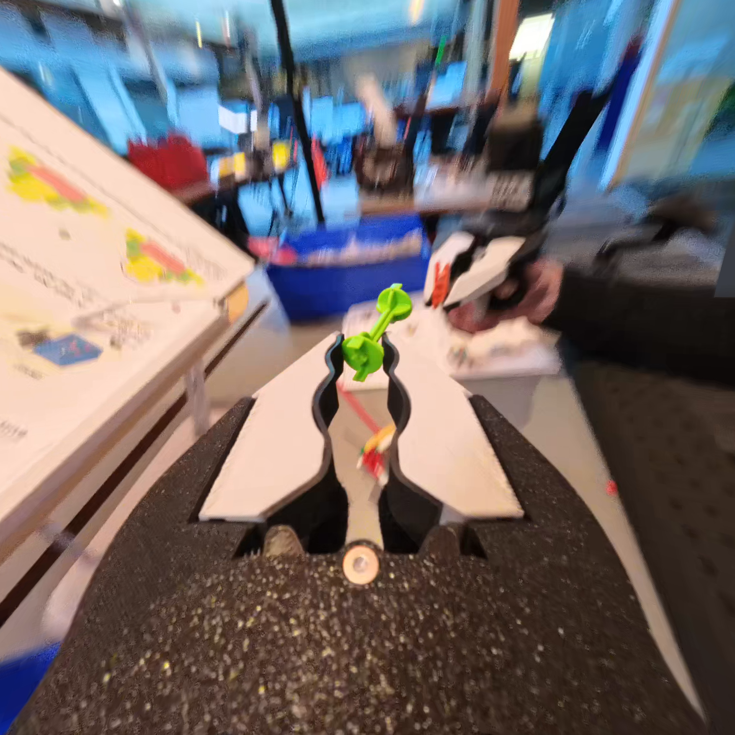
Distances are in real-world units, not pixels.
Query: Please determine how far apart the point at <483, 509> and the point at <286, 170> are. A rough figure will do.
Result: It comes to 388 cm.
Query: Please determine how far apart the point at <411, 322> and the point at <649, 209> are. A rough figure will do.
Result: It comes to 43 cm.
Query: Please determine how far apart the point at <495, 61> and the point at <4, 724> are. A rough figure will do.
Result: It comes to 429 cm.
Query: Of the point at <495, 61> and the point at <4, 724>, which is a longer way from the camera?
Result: The point at <495, 61> is further away.
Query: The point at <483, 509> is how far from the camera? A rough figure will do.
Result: I'd estimate 6 cm.
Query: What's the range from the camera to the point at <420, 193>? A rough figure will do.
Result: Roughly 167 cm from the viewpoint.
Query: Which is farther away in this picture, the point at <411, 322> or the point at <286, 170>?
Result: Probably the point at <286, 170>.
